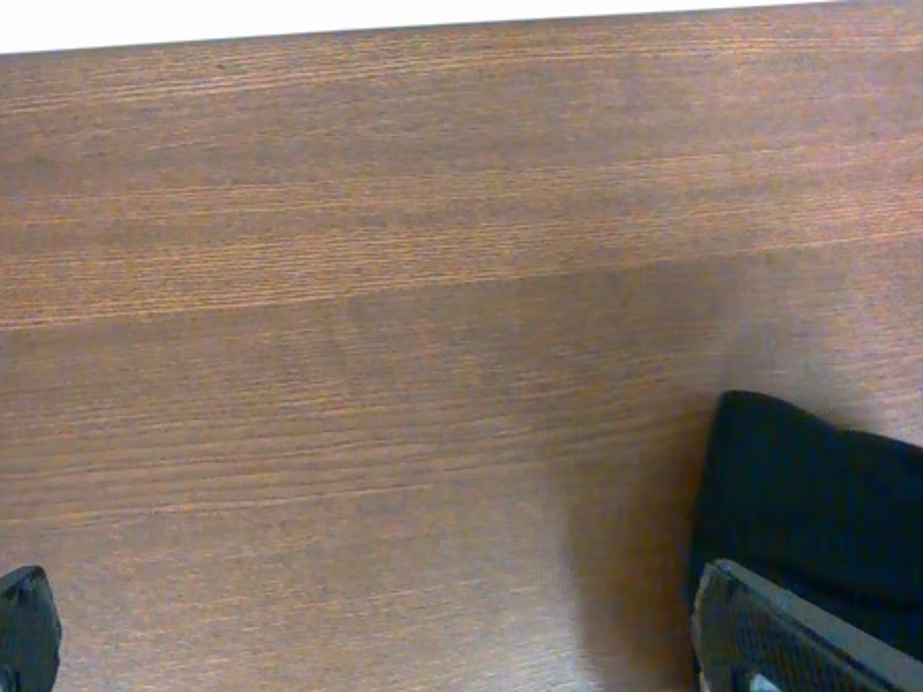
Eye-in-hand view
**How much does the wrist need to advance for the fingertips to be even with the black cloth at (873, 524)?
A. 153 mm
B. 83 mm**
A. 153 mm

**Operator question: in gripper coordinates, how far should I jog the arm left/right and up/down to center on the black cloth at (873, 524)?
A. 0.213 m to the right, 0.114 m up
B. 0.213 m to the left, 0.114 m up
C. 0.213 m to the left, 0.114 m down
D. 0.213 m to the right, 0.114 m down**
D. 0.213 m to the right, 0.114 m down

